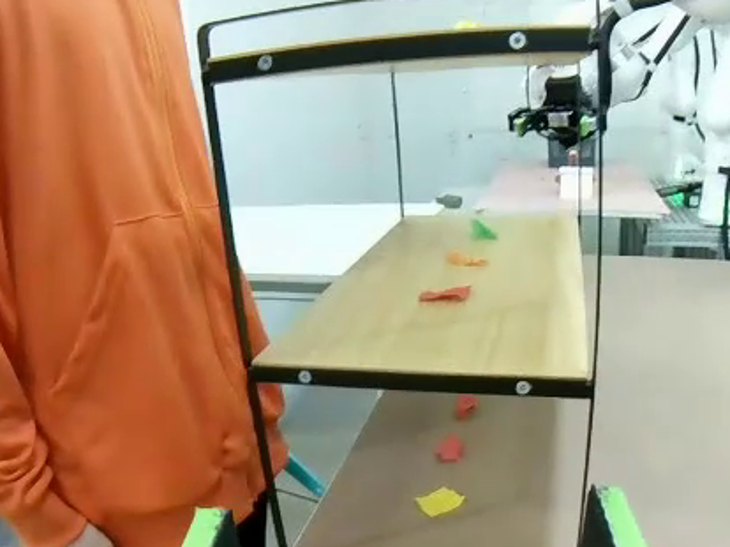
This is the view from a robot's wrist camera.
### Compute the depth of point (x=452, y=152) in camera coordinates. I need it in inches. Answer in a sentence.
The distance between the lens and point (x=452, y=152) is 141 in.

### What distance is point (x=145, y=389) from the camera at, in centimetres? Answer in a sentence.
The estimated depth of point (x=145, y=389) from the camera is 52 cm.

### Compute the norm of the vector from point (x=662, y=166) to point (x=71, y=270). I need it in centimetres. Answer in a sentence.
The actual distance between point (x=662, y=166) and point (x=71, y=270) is close to 331 cm.

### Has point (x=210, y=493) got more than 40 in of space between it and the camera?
no

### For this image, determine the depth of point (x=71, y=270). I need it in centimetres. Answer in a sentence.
Looking through the camera, point (x=71, y=270) is about 48 cm away.

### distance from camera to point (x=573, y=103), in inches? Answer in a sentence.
The range from the camera to point (x=573, y=103) is 35 in.

